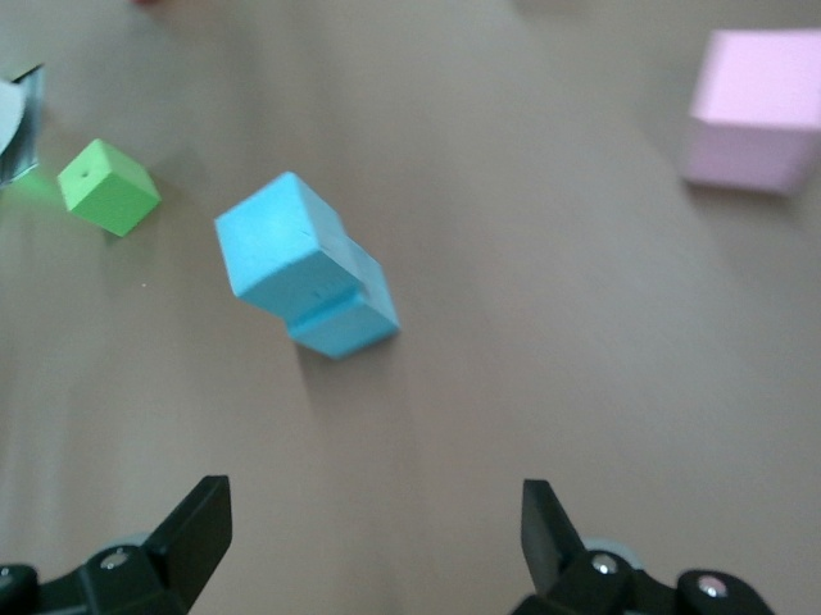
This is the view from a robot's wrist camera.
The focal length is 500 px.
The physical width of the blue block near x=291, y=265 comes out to 3.2 inches.
